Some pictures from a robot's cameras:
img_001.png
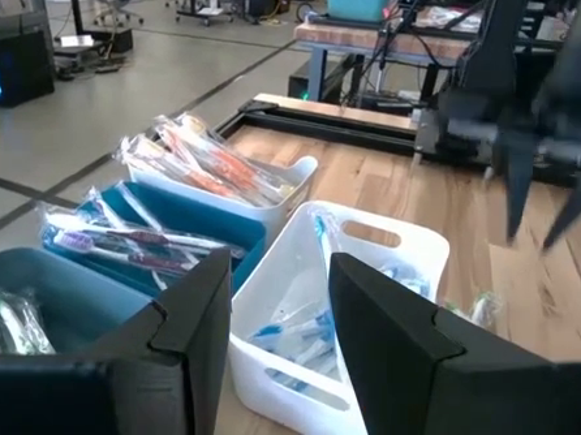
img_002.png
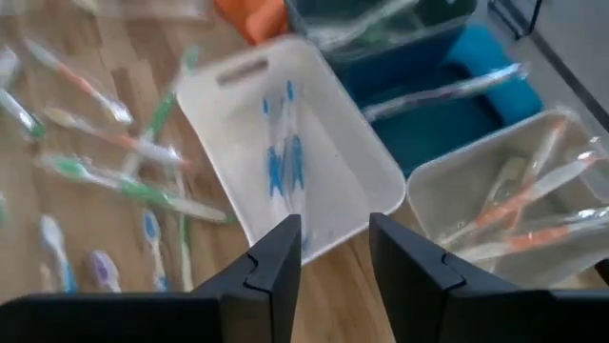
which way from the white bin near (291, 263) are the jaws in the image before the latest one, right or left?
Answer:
Left
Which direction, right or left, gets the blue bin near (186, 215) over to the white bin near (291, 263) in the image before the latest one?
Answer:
Right
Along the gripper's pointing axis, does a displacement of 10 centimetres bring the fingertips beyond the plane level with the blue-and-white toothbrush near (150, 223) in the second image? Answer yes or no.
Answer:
No
